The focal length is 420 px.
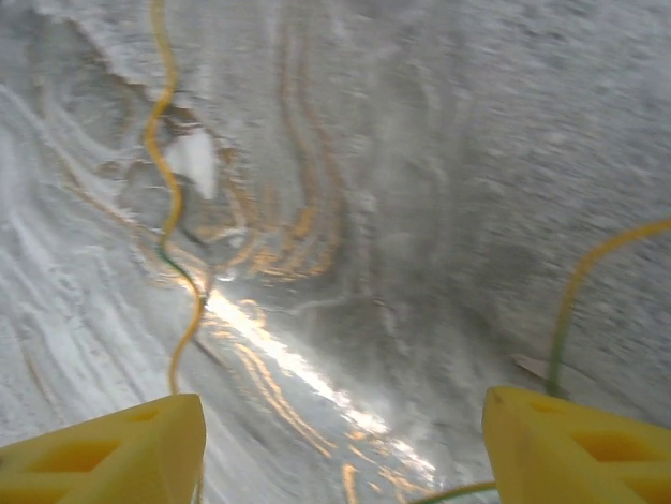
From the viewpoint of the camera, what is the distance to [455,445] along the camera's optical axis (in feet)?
0.38

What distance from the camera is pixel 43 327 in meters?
0.16

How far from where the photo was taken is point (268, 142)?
122 millimetres

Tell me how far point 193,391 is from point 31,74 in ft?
0.41

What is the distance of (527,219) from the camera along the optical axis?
103 mm

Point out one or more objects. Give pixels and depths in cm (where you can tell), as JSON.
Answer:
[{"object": "thin yellow wire cable", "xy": [176, 208]}, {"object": "grey marbled tabletop", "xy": [444, 154], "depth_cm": 10.7}]

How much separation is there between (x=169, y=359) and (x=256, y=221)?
0.193 feet

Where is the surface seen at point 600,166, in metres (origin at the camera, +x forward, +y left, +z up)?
(0.096, -0.062, 0.020)

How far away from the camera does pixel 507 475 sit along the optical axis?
0.08 m

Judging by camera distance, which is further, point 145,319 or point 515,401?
point 145,319

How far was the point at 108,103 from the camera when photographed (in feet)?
0.45

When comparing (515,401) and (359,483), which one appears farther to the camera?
(359,483)

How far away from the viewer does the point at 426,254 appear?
11.1 cm

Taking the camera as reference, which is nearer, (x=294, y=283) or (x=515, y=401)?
(x=515, y=401)

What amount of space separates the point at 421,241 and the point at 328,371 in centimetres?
4.7

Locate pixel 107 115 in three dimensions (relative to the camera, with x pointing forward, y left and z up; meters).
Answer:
(0.139, 0.076, 0.046)

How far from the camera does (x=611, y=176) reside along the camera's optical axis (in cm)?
9.6

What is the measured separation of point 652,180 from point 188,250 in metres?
0.13
